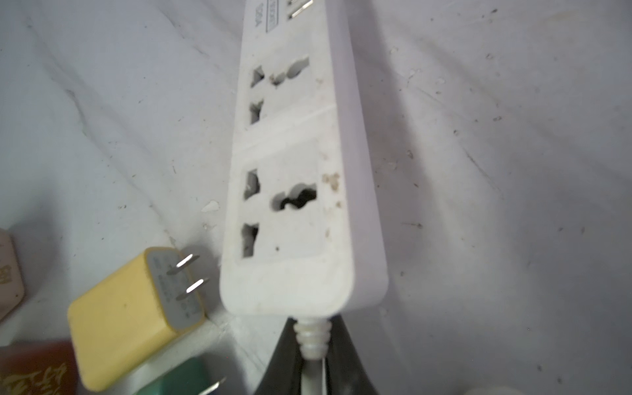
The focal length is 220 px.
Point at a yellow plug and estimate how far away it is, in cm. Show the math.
Pixel: (141, 307)
Edge pixels: (110, 275), (160, 349)
Apparent size = sqrt((160 - 110)^2 + (349 - 275)^2) = 89 px
True size ≈ 4.0 cm
Depth = focal length * true size / apparent size = 220 * 4.0 / 89 = 9.9 cm
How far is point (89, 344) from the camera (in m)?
0.097
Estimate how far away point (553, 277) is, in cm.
9.7
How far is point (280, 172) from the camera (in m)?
0.084
